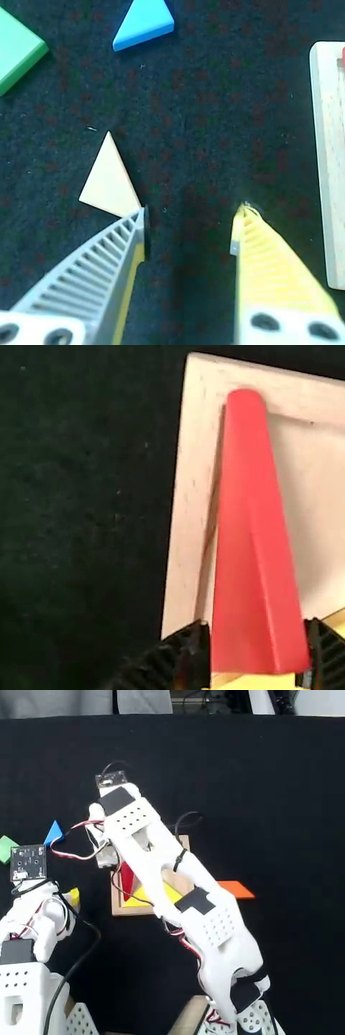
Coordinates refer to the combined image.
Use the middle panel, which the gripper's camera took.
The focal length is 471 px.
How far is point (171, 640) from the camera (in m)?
0.12
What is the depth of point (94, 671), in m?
0.18
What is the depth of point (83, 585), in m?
0.16
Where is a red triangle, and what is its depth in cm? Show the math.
Position in the image: (247, 538)
Opposite edges: (259, 395), (259, 674)
Span in pixels = 674 - 395 = 279 px
Real span ~ 7.2 cm
Distance = focal length * real span / span in pixels = 471 * 7.2 / 279 = 12.2 cm
